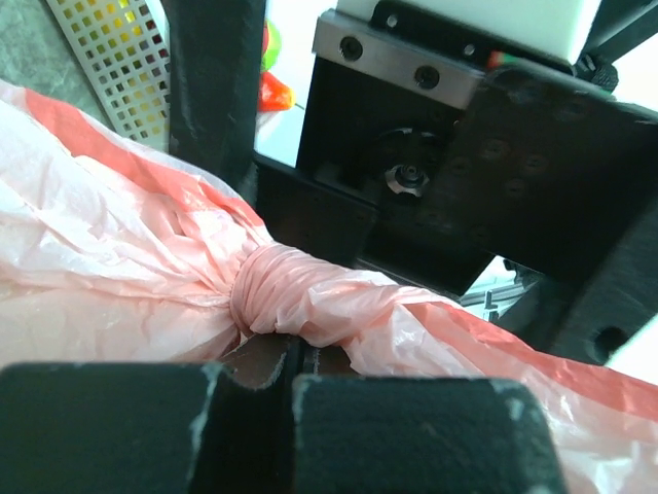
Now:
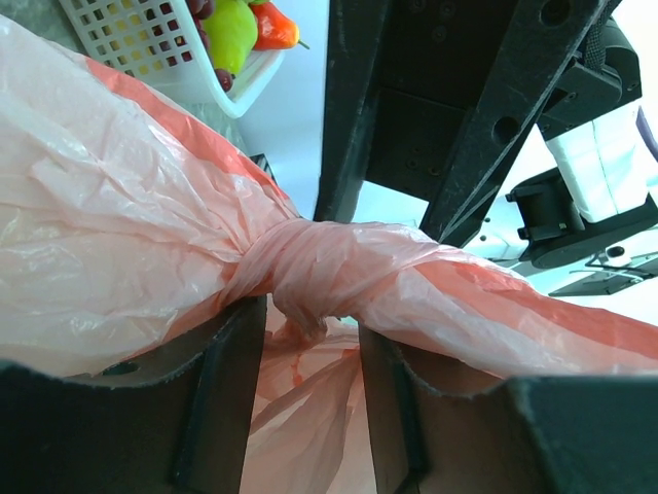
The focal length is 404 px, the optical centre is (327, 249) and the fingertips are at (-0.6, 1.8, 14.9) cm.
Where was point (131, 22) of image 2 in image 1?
[146, 91]
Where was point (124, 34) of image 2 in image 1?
[141, 102]
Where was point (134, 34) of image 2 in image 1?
[149, 101]
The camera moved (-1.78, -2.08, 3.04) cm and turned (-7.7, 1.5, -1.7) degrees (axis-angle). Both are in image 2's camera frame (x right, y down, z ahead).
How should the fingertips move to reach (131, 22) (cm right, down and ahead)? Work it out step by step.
In image 1: (146, 91)
Lens distortion: small
With the camera's turn undone = (146, 91) rotated by (7.7, -1.5, 1.7) degrees = (126, 16)
Disparity in y = 16 - 22 = -6 px, too small to triangulate
Depth ~ 28.3 cm
Right of the camera ~ -14.0 cm
Down from the camera ~ -16.2 cm
Offset = (right, down, depth) - fingertips = (-14.0, -16.2, 28.3) - (-0.6, 1.8, 14.9) = (-13.4, -18.0, 13.4) cm
Would closing now pinch that exact spot? no
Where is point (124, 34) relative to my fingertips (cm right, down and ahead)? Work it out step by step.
In image 1: (141, 102)
Lens distortion: small
With the camera's turn undone = (141, 102) rotated by (7.7, -1.5, 1.7) degrees = (121, 28)
Disparity in y = 28 - 34 = -6 px, too small to triangulate
Depth ~ 28.9 cm
Right of the camera ~ -14.7 cm
Down from the camera ~ -15.6 cm
Offset = (right, down, depth) - fingertips = (-14.7, -15.6, 28.9) - (-0.6, 1.8, 14.9) = (-14.1, -17.4, 14.0) cm
Would closing now pinch that exact spot? no
